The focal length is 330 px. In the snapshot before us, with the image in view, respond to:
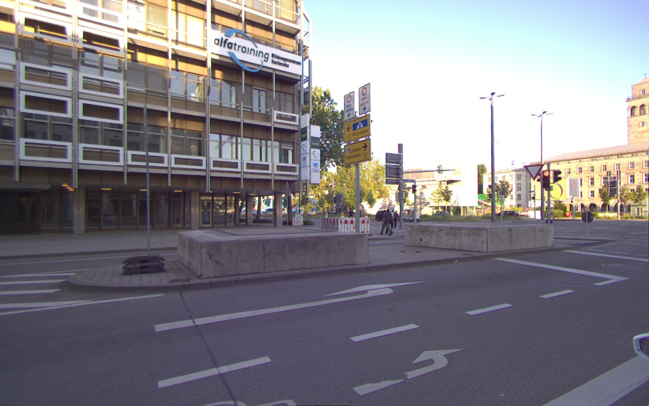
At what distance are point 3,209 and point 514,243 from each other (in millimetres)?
31799

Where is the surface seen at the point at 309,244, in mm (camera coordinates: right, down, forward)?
(-393, 826, 7433)

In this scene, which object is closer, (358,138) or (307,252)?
(307,252)

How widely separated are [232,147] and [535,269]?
2268 cm

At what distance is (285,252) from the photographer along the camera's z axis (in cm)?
707

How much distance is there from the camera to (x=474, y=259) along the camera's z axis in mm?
9126

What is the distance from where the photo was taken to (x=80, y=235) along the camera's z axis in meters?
19.9

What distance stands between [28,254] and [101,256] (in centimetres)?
309

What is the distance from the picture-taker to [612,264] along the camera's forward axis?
869cm

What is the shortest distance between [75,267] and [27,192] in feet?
84.2

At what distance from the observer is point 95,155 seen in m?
20.8

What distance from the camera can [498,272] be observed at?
7494mm

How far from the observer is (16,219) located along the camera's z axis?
1040 inches

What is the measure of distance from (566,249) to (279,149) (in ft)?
70.5

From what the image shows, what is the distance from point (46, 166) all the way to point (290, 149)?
1646 cm

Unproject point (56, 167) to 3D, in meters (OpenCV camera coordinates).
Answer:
(-16.02, -2.14, 19.71)

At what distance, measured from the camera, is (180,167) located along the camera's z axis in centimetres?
2259

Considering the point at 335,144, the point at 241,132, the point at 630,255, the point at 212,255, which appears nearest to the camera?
the point at 212,255

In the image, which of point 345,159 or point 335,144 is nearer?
point 345,159

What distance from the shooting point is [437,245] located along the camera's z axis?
1200cm

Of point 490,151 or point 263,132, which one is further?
point 490,151

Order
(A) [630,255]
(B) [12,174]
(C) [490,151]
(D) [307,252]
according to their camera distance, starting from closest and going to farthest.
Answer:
(D) [307,252]
(A) [630,255]
(B) [12,174]
(C) [490,151]

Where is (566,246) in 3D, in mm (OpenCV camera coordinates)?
(8793, 1437, 12247)
